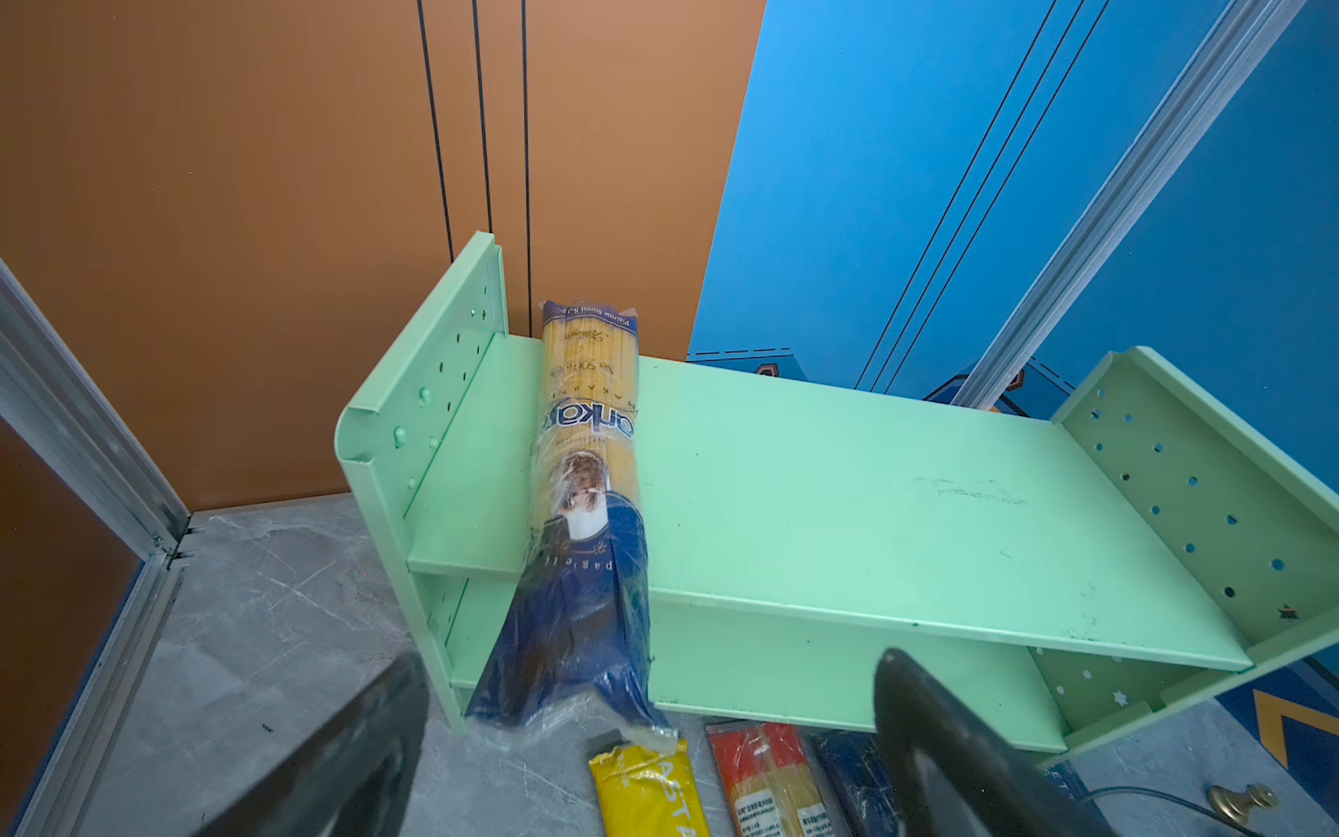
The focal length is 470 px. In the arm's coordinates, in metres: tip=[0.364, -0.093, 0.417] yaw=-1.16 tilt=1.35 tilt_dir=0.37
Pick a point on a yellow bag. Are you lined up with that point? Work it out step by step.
Yellow bag: pixel (644, 782)
Going straight down, the gripper lands at: (594, 836)
Offset right in the picture ≈ 0.055 m
Offset up in the picture ≈ 0.077 m
Picture right, in the arm's axes = (cos(yaw), sin(yaw)) = (cos(-1.16), sin(-1.16)) = (0.399, -0.917)
Picture up, in the arm's axes = (-sin(yaw), cos(yaw)) = (0.917, 0.399)
Move = offset right * picture right + offset up * picture up = 0.055 * (0.399, -0.917) + 0.077 * (0.917, 0.399) = (0.093, -0.020) m
Goal = tip + move = (0.364, -0.093) + (0.093, -0.020) = (0.457, -0.113) m
Distance to move = sqrt(0.093^2 + (-0.020)^2) = 0.095 m
Lined up (within 0.02 m)? 0.095 >= 0.02, so no
